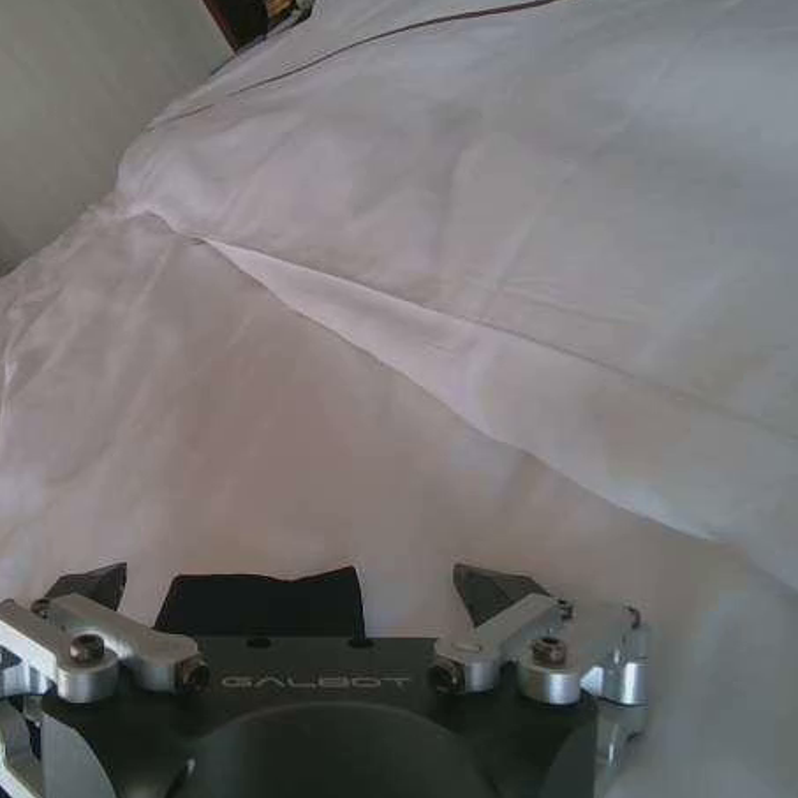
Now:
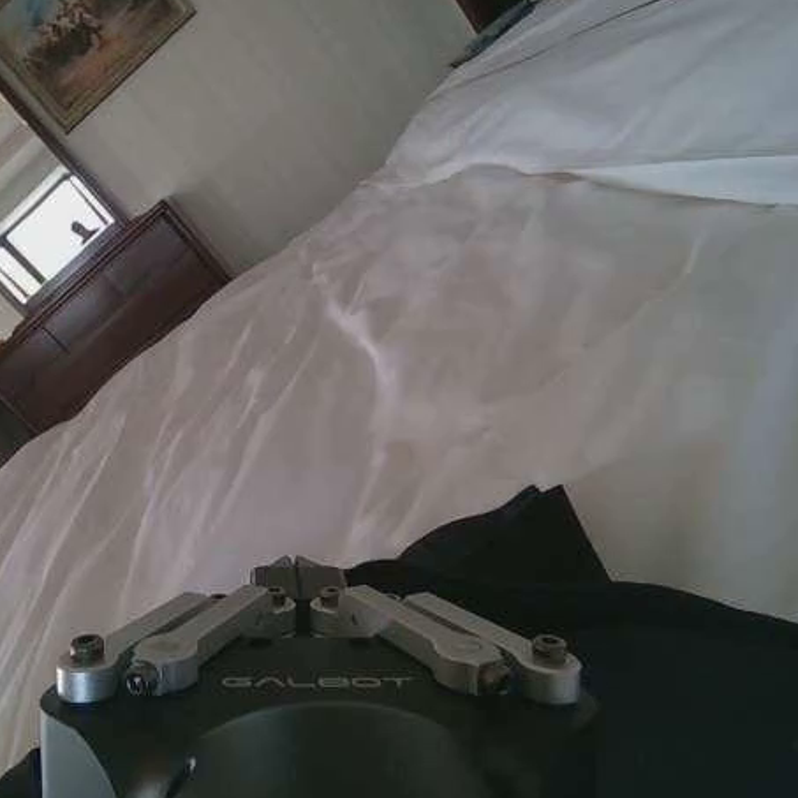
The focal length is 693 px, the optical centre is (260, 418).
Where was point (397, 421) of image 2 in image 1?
out of view
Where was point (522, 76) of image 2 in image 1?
[187, 128]
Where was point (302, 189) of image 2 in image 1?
[68, 197]
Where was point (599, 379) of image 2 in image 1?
[120, 475]
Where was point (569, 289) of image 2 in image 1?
[145, 367]
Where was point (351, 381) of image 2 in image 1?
out of view
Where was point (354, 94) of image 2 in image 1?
[119, 104]
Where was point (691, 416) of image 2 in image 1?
[153, 528]
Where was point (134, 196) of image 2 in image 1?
out of view
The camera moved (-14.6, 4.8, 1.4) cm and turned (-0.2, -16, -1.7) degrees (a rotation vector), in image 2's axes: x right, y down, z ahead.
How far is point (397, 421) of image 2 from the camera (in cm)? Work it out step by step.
Match in image 1: out of view, so can't triangulate
Depth ≈ 48.4 cm
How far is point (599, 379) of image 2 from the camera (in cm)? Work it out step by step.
Match in image 1: (120, 475)
Lens distortion: small
Corrected for the turn = (120, 475) rotated by (0.2, 16, 1.7) degrees = (314, 470)
Parallax in x = 314 - 599 = -285 px
Pixels from centre = 314 - 260 = 54 px
Depth = (focal length × move right - pixels from centre × move ahead) / parallax = (693 × (-14.6) - 54 × 1.4) / (-285) = (-10117.8 - 75.6) / (-285) = -10193.4 / (-285) = 35.8 cm
